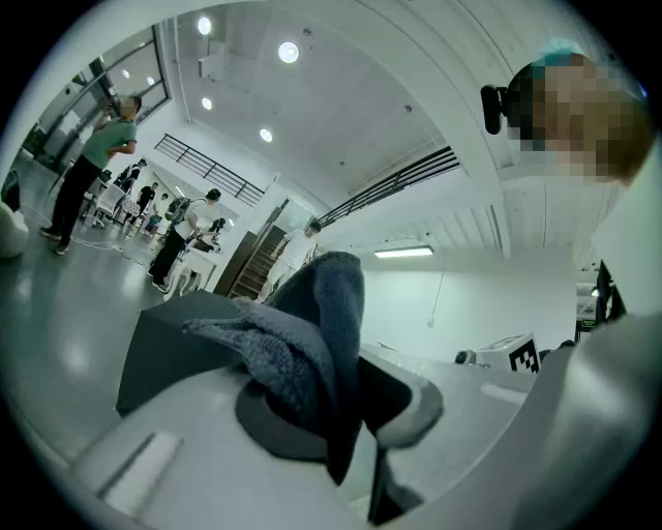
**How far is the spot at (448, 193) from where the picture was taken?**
135.9 centimeters.

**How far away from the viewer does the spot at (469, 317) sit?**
164.0 centimeters.

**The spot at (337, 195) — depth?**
684.0 centimeters.

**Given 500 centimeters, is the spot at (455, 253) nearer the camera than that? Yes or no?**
Yes.

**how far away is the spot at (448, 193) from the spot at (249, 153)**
716.5 centimeters.

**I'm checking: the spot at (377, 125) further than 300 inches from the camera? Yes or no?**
No.

